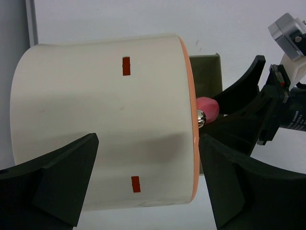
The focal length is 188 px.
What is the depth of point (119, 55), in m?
0.184
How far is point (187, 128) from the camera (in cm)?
17.0
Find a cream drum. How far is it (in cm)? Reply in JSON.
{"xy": [95, 110], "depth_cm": 16.8}
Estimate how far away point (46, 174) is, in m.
0.081
